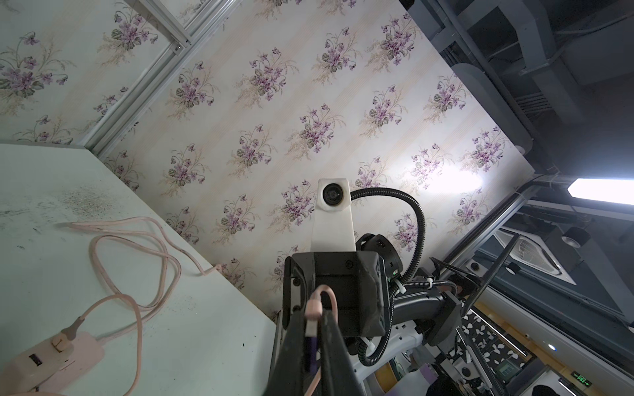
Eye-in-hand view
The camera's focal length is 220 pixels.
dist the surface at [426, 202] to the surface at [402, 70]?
415 mm
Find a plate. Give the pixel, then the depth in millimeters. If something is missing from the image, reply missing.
missing
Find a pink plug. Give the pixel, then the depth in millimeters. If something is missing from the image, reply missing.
[312, 308], 92 mm
